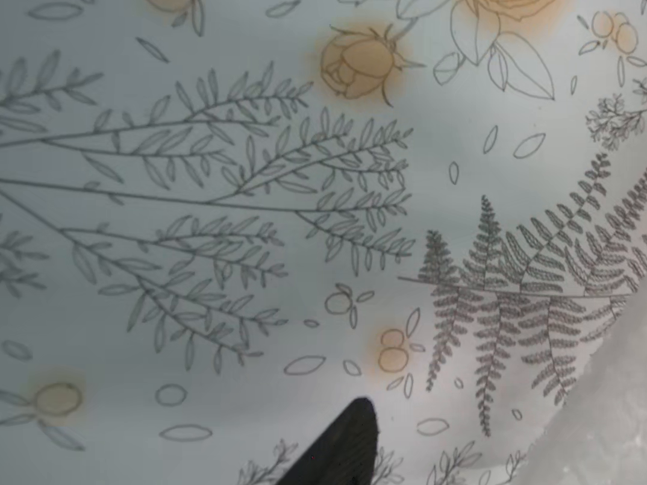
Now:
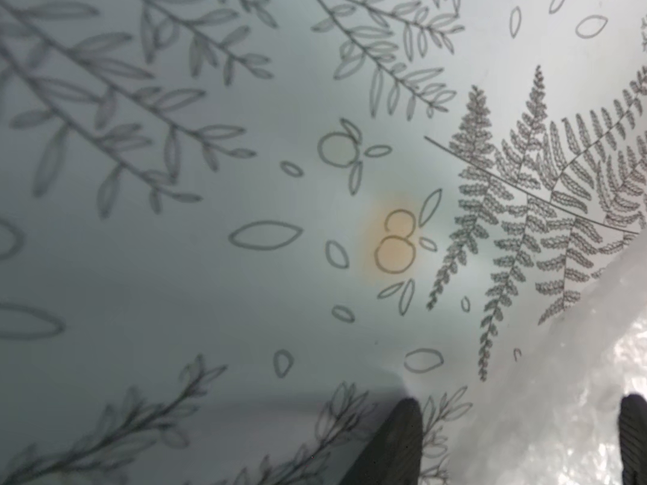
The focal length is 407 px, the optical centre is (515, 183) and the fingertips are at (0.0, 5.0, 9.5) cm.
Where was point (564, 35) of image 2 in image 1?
[503, 163]
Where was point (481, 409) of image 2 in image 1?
[491, 457]
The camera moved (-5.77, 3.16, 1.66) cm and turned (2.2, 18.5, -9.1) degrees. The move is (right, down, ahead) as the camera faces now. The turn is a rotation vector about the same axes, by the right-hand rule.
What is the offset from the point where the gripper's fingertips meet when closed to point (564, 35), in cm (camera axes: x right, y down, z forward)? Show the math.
Match in image 1: (503, 163)
Lens distortion: small
Corrected for the turn = (503, 163) rotated by (-2.2, -18.5, 9.1) degrees = (368, 165)
Parallax in x = 368 − 564 = -196 px
Pixels from centre = 368 − 515 = -147 px
Depth = (focal length × move right − pixels from centre × move ahead) ÷ parallax = (407 × (-5.77) − (-147) × 1.66) ÷ (-196) = (-2348.39 − (-244.02)) ÷ (-196) = -2104.37 ÷ (-196) = 10.7 cm
Right of the camera ≈ 1.3 cm
Down from the camera ≈ -3.7 cm
Offset = (right, down, depth) − fingertips = (1.3, -3.7, 10.7) − (0.0, 5.0, 9.5) = (1.3, -8.7, 1.2) cm
Would closing now pinch that exact spot? no
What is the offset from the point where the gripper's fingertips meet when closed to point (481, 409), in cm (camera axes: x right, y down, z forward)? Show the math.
Match in image 1: (491, 457)
Lens distortion: small
Corrected for the turn = (491, 457) rotated by (-2.2, -18.5, 9.1) degrees = (297, 489)
Parallax in x = 297 − 481 = -184 px
Pixels from centre = 297 − 515 = -218 px
Depth = (focal length × move right − pixels from centre × move ahead) ÷ parallax = (407 × (-5.77) − (-218) × 1.66) ÷ (-184) = (-2348.39 − (-361.88)) ÷ (-184) = -1986.51 ÷ (-184) = 10.8 cm
Right of the camera ≈ -0.9 cm
Down from the camera ≈ 5.6 cm
Offset = (right, down, depth) − fingertips = (-0.9, 5.6, 10.8) − (0.0, 5.0, 9.5) = (-0.9, 0.6, 1.3) cm
Would closing now pinch that exact spot? maybe
